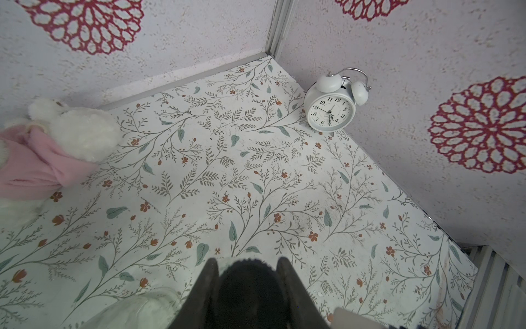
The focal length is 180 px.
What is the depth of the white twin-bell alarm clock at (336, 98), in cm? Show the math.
Physical size ≈ 10.8 cm
Edges: (315, 82), (354, 113)
Size in pixels = √((354 - 315)² + (113 - 82)²) = 50 px
Distance from the camera = focal length · physical size / size in pixels = 180 · 10.8 / 50 = 38.9 cm
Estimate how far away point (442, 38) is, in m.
0.332
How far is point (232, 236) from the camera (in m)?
0.320
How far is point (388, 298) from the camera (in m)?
0.321
